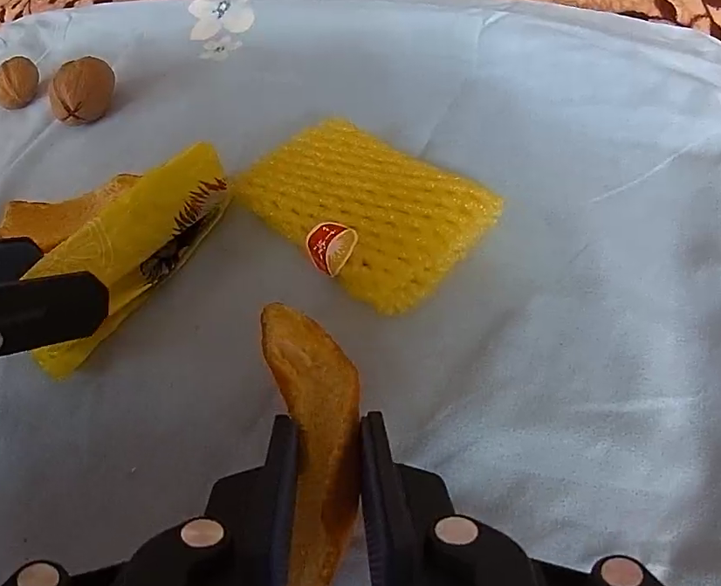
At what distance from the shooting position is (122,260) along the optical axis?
0.161 meters

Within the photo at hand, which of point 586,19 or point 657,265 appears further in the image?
point 586,19

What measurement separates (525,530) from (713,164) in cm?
15.2

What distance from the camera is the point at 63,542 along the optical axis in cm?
12.2

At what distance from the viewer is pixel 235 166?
0.205 metres

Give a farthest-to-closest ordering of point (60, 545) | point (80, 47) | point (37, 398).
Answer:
1. point (80, 47)
2. point (37, 398)
3. point (60, 545)

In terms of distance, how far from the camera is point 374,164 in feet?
0.592

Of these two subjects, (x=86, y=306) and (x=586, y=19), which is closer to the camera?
(x=86, y=306)

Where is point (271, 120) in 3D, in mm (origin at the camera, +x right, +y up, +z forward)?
(-38, 74, 220)

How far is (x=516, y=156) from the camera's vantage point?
19.2 centimetres

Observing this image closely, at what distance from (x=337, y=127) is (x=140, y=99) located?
0.393 feet

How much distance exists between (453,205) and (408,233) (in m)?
0.018

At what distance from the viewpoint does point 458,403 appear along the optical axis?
0.140m

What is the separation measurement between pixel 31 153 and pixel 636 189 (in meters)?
0.278

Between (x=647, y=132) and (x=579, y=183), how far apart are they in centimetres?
4.4

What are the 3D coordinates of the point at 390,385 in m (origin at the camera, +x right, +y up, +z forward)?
(0.008, -0.025, 0.145)

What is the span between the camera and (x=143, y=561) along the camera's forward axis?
0.068 meters

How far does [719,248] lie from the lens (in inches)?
5.95

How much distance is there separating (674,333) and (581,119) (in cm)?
9.9

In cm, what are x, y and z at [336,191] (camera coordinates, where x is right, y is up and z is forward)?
(-0.8, 3.3, 17.4)

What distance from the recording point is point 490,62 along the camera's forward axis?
221 mm

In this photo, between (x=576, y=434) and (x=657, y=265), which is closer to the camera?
(x=576, y=434)

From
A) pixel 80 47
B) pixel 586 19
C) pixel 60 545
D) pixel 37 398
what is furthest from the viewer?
pixel 80 47
